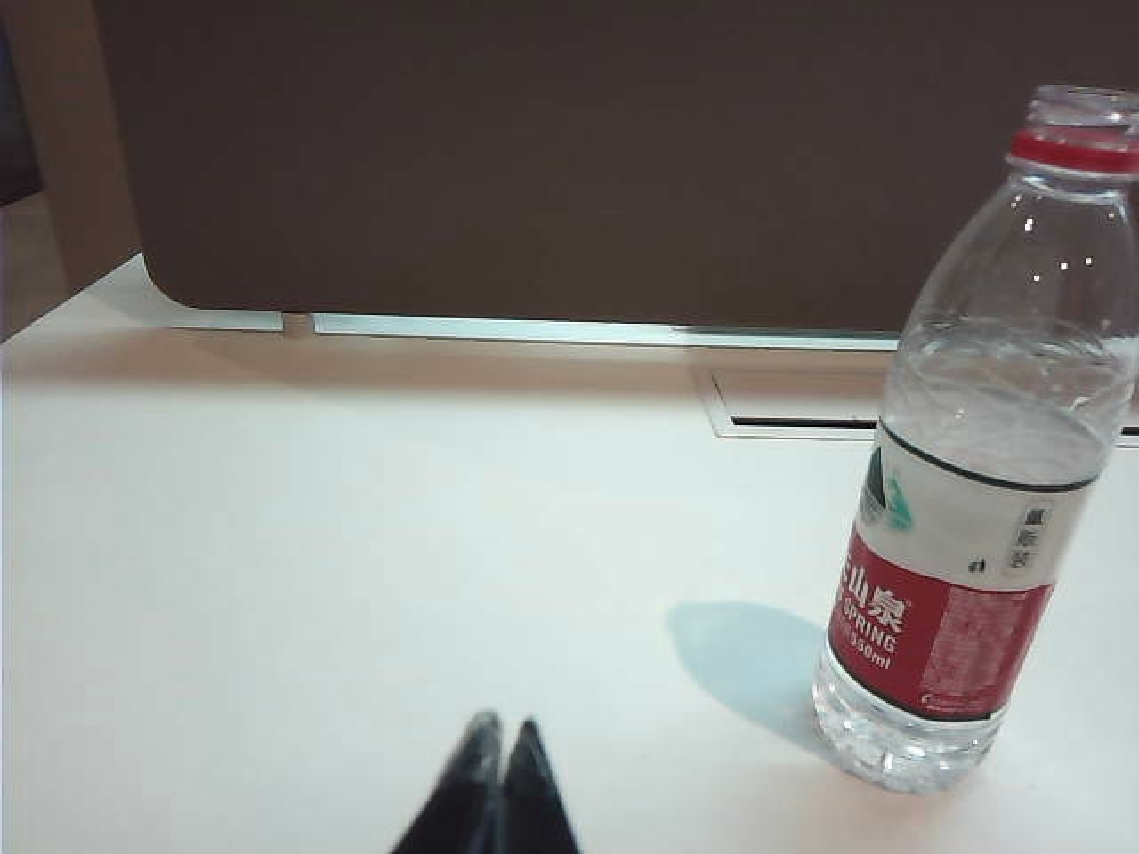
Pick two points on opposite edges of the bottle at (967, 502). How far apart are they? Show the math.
Actual size ≈ 22.6 cm
Endpoints: (871, 780), (1111, 94)
Apparent size = sqrt((1111 - 871)^2 + (780 - 94)^2) = 727 px
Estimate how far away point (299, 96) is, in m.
0.544
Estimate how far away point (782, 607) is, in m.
0.373
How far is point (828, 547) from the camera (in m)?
0.419
